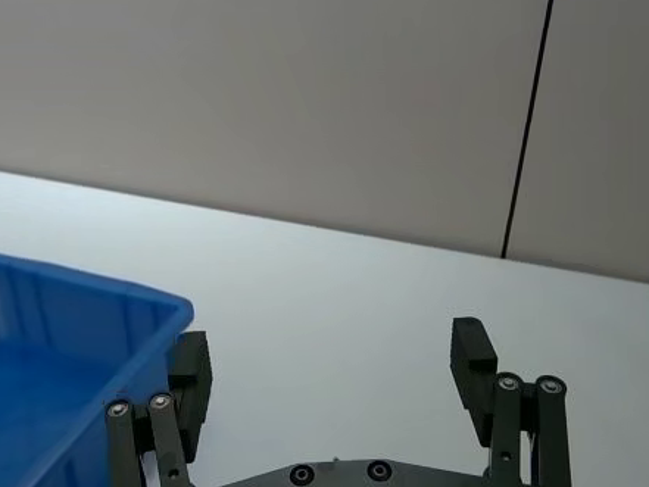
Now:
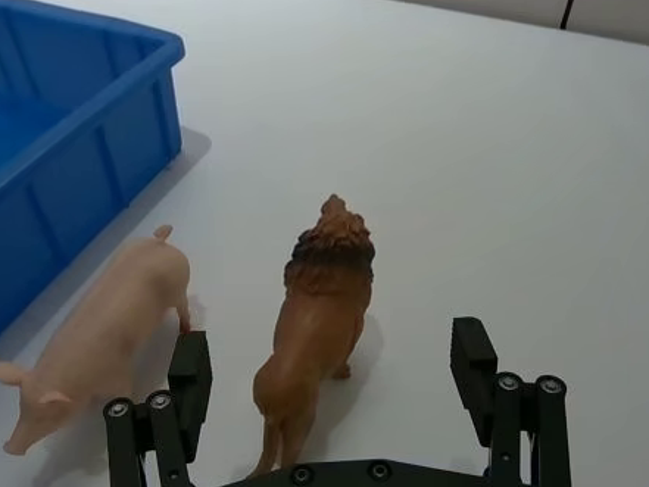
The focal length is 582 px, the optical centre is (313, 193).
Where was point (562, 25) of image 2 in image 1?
[503, 254]
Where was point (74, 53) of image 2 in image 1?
[92, 311]
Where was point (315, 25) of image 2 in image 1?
[293, 261]
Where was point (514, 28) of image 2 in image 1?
[462, 258]
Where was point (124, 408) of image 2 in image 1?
on the gripper
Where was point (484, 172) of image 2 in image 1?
[452, 405]
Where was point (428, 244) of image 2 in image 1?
hidden
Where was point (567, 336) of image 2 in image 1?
out of view
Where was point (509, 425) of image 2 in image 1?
on the gripper
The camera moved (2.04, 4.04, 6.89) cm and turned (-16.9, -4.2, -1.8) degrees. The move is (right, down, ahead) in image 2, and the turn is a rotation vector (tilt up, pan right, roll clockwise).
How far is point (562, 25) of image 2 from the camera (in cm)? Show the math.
Match in image 1: (503, 254)
Lens distortion: small
Without the rotation = (503, 254) rotated by (16.9, 4.2, 1.8) degrees = (555, 87)
Disparity in y = 87 - 25 = 62 px
Pixels from centre = 87 - 193 = -106 px
Depth = (focal length × move down - pixels from centre × move ahead) / disparity = (582 × 4.04 - (-106) × 6.89) / 62 = (2351.28 - (-730.34)) / 62 = 3081.62 / 62 = 49.7 cm
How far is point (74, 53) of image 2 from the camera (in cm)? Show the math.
Match in image 1: (92, 311)
Lens distortion: small
Without the rotation = (92, 311) rotated by (16.9, 4.2, 1.8) degrees = (142, 131)
Disparity in y = 131 - 53 = 78 px
Pixels from centre = 131 - 193 = -62 px
Depth = (focal length × move down - pixels from centre × move ahead) / disparity = (582 × 4.04 - (-62) × 6.89) / 78 = (2351.28 - (-427.18)) / 78 = 2778.46 / 78 = 35.6 cm
